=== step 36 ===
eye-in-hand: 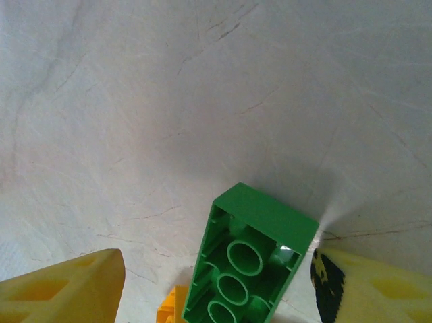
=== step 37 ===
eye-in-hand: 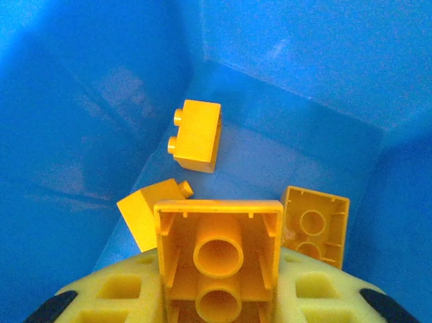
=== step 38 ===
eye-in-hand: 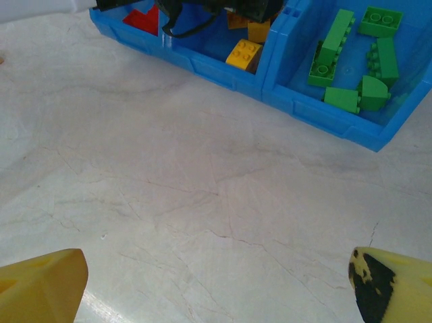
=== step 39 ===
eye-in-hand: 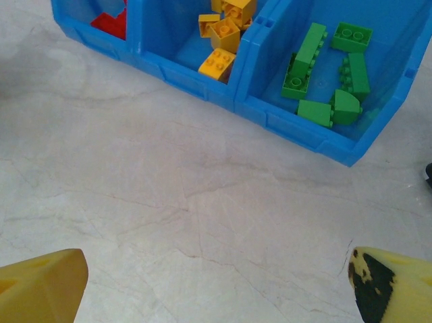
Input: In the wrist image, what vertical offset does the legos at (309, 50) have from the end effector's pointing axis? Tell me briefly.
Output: Around 2.1 inches up, I think.
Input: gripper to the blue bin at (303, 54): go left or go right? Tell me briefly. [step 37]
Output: Hmm, right.
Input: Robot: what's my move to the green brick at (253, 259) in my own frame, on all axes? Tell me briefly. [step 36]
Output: Shift 0.5 inches to the right, 0.1 inches up and 0.0 inches back.
